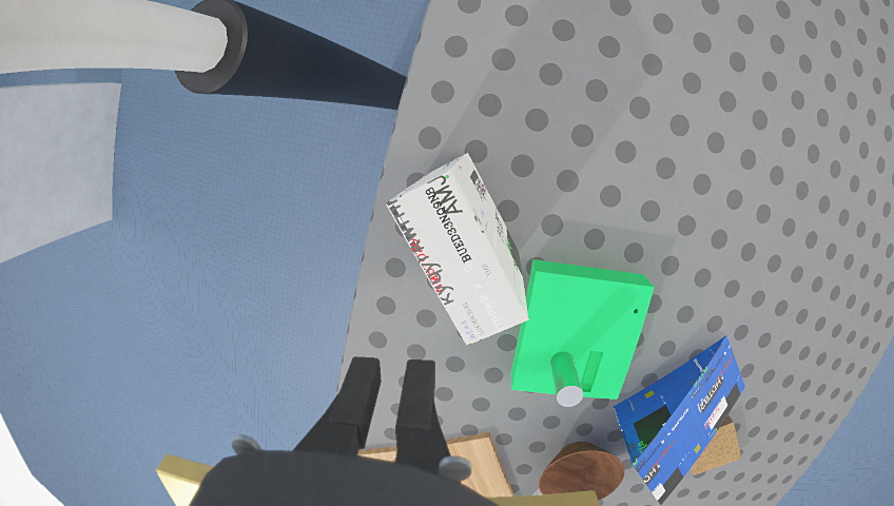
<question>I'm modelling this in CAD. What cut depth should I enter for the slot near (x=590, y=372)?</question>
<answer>0.2 in</answer>
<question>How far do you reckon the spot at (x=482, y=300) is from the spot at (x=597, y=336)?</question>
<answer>5.8 in</answer>
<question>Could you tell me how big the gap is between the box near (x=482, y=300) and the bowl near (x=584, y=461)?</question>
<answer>7.6 in</answer>
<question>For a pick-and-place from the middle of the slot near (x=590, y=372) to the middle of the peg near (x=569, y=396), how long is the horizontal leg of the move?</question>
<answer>1.1 in</answer>
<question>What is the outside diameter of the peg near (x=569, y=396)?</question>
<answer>0.8 in</answer>
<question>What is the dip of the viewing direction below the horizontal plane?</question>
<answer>71°</answer>
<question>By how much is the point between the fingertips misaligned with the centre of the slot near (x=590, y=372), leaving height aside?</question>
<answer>6.7 in</answer>
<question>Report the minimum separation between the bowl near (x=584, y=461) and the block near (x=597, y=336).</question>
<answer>2.2 in</answer>
